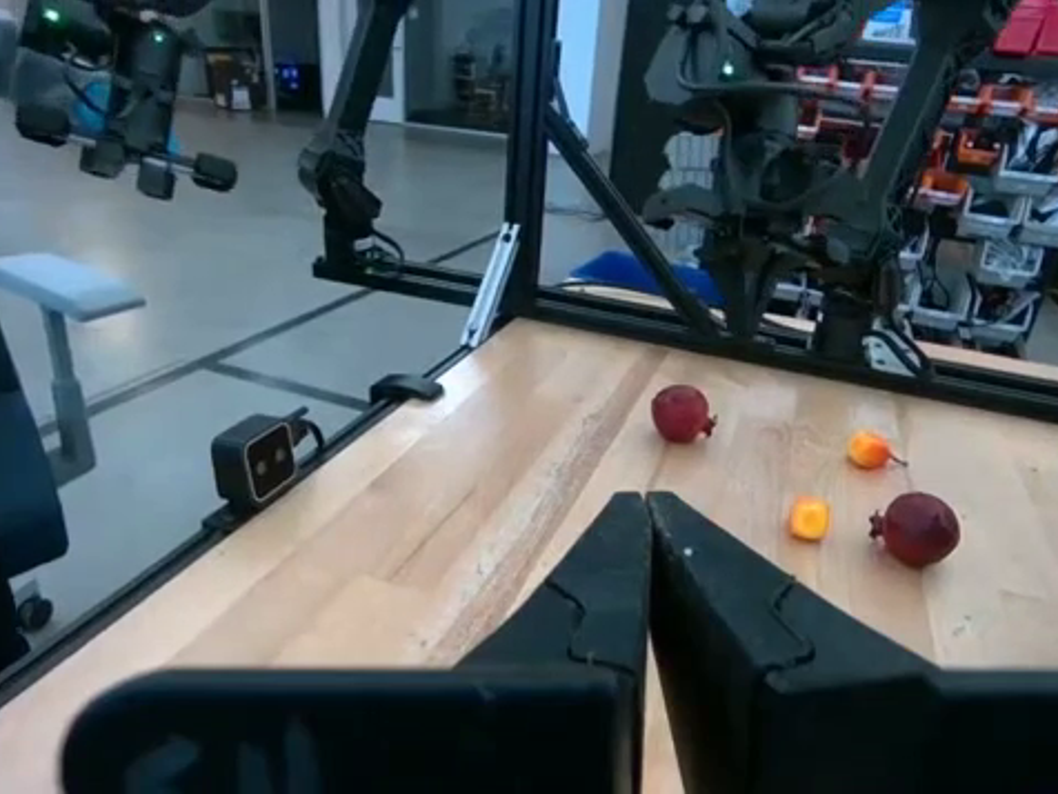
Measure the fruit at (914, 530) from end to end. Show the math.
Physical size ~ 4.6 cm
Endpoints: (892, 553), (942, 503)
Size in pixels = sqrt((942 - 892)**2 + (553 - 503)**2) = 71 px
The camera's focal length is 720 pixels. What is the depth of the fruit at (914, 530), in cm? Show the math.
Depth = focal length * physical size / size in pixels = 720 * 4.6 / 71 = 46.6 cm
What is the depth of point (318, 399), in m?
2.400
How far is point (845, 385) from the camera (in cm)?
75.0
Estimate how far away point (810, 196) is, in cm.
50.3
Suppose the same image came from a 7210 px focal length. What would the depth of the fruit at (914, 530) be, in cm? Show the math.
Depth = focal length * physical size / size in pixels = 7210 * 4.6 / 71 = 467.1 cm
